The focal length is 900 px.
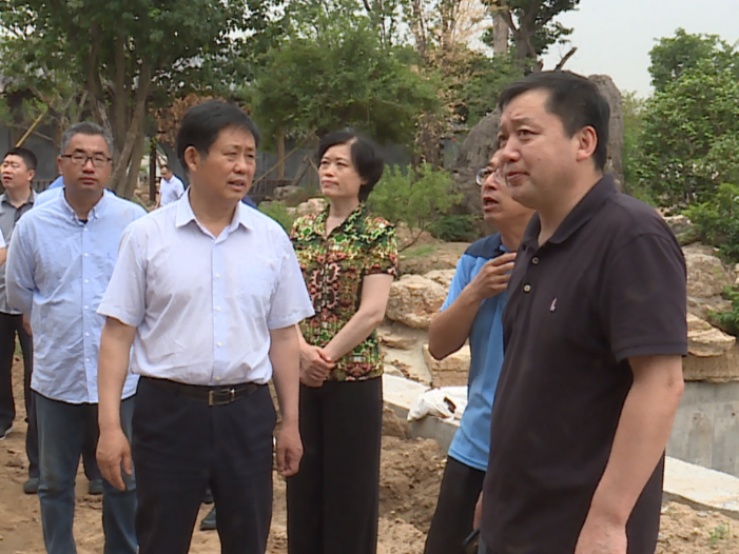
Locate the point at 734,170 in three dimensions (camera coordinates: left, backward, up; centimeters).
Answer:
(-523, -1285, 153)

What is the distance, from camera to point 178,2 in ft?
46.8

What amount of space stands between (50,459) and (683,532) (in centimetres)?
273

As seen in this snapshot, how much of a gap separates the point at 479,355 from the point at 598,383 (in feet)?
3.52

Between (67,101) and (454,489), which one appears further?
(67,101)

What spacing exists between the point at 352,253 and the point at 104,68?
13.7 metres

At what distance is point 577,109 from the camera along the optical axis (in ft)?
6.18

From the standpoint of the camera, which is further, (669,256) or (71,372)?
(71,372)

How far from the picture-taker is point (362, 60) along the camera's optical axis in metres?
18.7

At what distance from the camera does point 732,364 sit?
36.9ft

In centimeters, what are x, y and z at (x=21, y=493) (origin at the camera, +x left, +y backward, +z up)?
(199, -513, -124)

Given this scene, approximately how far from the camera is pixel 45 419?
3.63 metres

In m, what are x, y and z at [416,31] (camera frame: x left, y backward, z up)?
(-1.16, -21.93, 6.02)

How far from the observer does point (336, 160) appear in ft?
11.8

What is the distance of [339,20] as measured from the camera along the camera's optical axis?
18.8m

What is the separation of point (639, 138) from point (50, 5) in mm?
9758

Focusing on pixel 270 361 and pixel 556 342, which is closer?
pixel 556 342

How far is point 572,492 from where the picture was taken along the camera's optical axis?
1.83 metres

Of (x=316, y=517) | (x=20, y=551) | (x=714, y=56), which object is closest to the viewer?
(x=316, y=517)

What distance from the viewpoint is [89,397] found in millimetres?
3613

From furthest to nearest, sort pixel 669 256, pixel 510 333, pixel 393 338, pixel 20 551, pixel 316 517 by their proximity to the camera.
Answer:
pixel 393 338 → pixel 20 551 → pixel 316 517 → pixel 510 333 → pixel 669 256

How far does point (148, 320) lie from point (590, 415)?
1.48 metres

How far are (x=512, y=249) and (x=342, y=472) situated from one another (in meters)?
1.16
